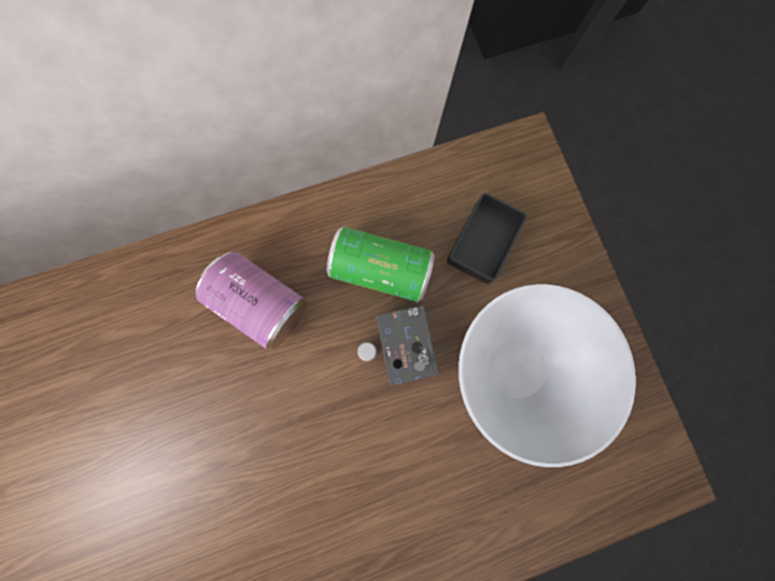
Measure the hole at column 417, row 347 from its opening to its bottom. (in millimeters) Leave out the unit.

9

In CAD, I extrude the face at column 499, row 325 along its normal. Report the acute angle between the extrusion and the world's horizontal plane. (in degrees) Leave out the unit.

37

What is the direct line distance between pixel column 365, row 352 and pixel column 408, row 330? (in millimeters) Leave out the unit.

60

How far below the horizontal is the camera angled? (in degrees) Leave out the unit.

81

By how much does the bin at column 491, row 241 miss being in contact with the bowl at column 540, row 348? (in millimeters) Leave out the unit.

47

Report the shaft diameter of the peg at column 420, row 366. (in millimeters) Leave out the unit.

11

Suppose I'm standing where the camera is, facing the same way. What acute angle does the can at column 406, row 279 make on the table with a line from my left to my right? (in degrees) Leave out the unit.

15

